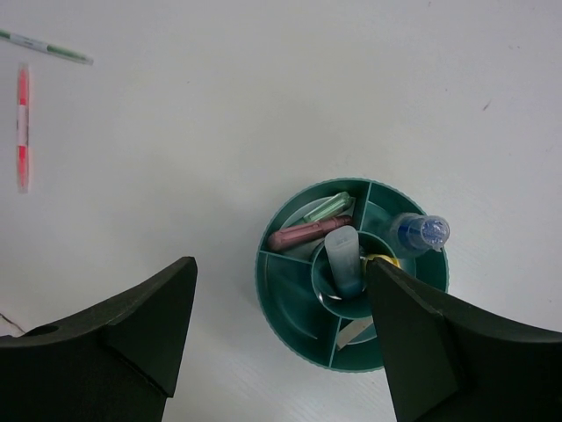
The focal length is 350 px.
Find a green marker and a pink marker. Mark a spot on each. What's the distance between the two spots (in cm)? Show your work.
Green marker: pixel (24, 41), depth ≈ 40.2 cm
Pink marker: pixel (24, 70), depth ≈ 40.0 cm
Gap across the image ≈ 3.5 cm
Depth gap = 40.2 - 40.0 = 0.2 cm
Straight-line distance = √(gap across the image² + depth gap²) = √(3.5² + 0.2²) = 3.5 cm
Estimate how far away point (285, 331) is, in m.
0.284
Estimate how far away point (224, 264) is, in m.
0.363
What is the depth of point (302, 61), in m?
0.387
